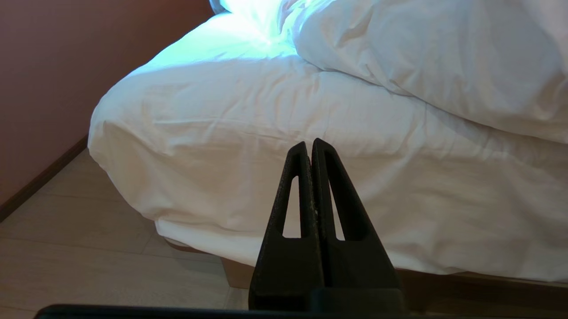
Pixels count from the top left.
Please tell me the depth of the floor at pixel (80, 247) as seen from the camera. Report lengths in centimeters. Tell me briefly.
It's 93.4 cm away.
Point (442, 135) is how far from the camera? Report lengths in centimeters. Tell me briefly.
38.0 cm, roughly.
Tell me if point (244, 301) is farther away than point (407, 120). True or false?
True.
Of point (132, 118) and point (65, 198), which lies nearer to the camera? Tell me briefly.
That would be point (132, 118).
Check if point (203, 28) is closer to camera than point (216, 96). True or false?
False.
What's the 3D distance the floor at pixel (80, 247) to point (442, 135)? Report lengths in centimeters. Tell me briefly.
Somewhere around 107.5 cm.
